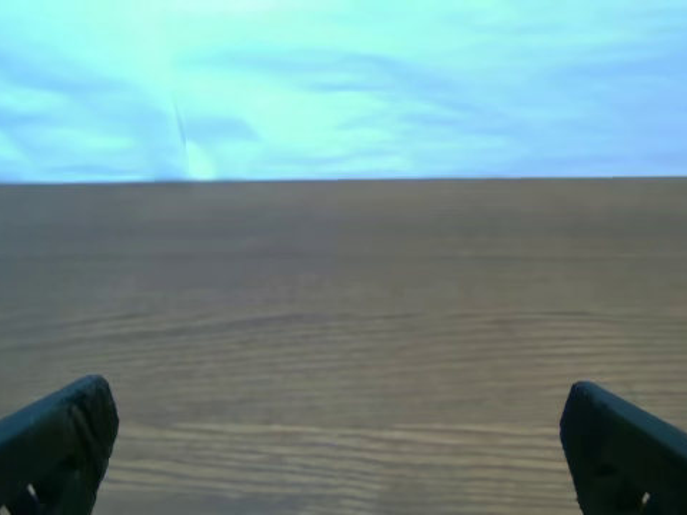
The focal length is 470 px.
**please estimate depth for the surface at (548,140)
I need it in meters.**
Approximately 0.623 meters

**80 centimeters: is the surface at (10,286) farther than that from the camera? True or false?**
False

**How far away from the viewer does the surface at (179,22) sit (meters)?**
Approximately 0.536 meters

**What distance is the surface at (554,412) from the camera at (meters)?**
Approximately 0.373 meters

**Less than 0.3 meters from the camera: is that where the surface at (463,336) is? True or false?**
False

